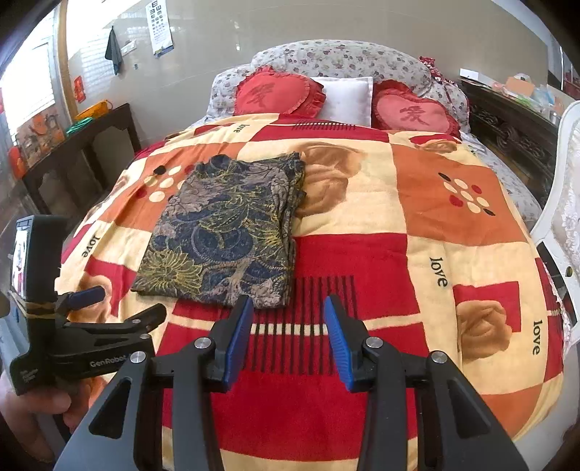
### depth check: the white pillow near (x=348, y=98) vs point (x=114, y=247), which is farther
Reply in plain English.
The white pillow near (x=348, y=98), by depth.

### Quick one: depth of point (x=250, y=59)? Reply in plain English.
Estimated at 1001 mm.

### Distance of point (x=222, y=104) from the lens? Reply in plain English.
About 935 mm.

### Compute the depth of point (x=350, y=222) in camera coordinates. Reply in plain English.
It's 308 mm away.

### Please compute the straight-line distance between point (x=114, y=247) and the white pillow near (x=348, y=98). Reply in plain English.
It's about 927 mm.

